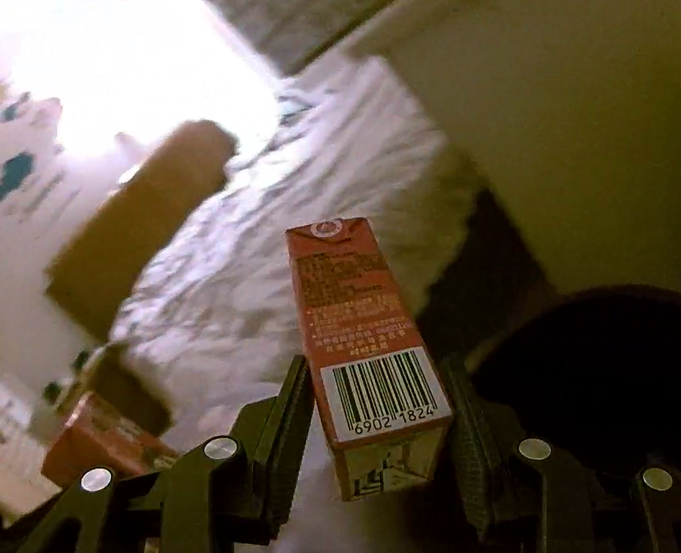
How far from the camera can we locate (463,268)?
0.844m

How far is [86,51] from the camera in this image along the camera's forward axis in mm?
2218

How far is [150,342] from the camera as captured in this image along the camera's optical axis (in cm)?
159.1

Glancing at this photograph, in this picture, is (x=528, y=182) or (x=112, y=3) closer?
(x=528, y=182)

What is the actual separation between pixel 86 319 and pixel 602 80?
2.528 meters

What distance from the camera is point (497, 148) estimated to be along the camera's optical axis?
470 millimetres

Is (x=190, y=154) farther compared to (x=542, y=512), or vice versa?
(x=190, y=154)

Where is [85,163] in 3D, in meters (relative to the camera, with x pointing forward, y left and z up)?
(2.284, 1.645, 0.707)

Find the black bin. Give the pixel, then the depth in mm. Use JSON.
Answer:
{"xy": [628, 361], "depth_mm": 330}

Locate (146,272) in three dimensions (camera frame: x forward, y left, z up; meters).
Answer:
(2.189, 1.087, 0.022)

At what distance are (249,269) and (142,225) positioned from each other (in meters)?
1.557

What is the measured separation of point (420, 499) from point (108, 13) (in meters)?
2.919

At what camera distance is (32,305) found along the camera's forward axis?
2.002m

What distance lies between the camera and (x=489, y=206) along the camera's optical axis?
3.042ft

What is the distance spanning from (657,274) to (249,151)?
8.010 ft

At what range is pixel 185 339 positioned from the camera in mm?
1303

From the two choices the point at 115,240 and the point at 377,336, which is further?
the point at 115,240

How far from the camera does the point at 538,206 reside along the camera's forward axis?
510 mm
